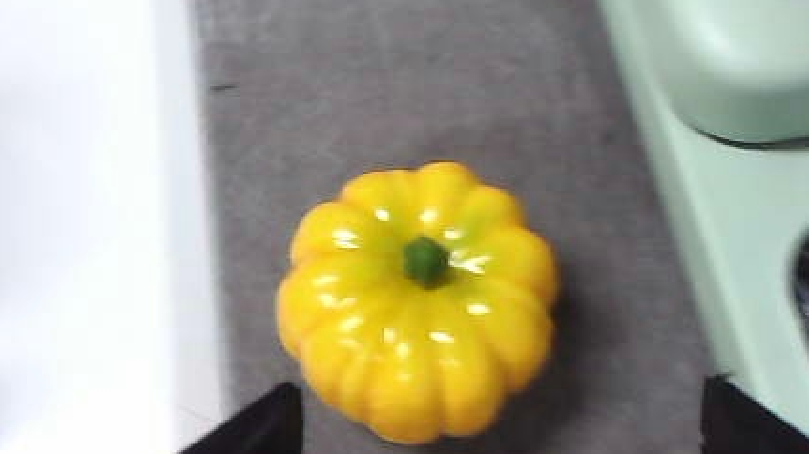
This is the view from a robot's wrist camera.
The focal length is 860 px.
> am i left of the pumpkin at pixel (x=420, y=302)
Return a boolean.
false
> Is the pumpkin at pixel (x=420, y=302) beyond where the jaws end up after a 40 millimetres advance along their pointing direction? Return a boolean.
true
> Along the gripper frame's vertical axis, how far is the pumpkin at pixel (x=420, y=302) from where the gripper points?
down 38 millimetres
